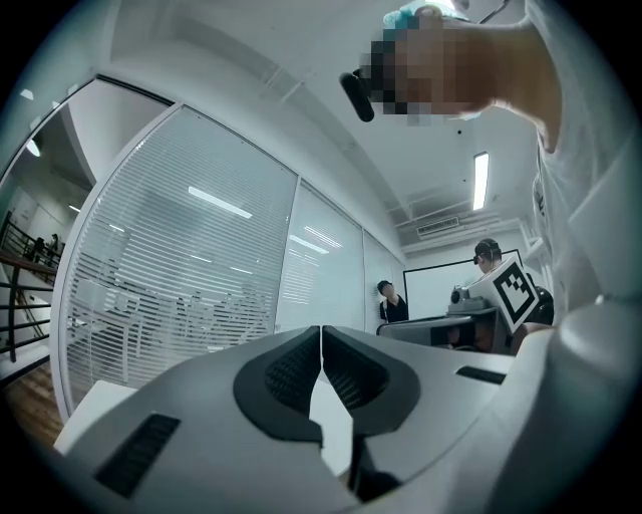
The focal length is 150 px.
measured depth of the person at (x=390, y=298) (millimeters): 1684
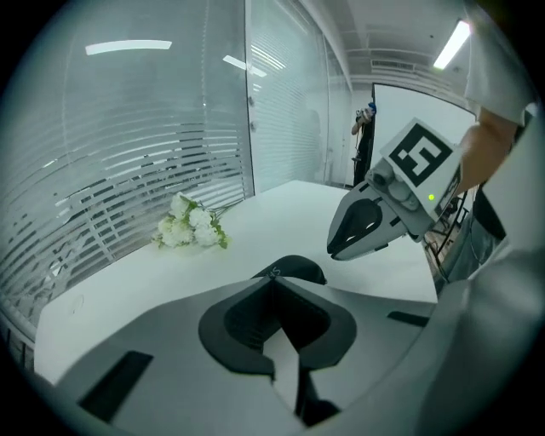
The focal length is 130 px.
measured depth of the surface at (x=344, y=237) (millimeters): 169
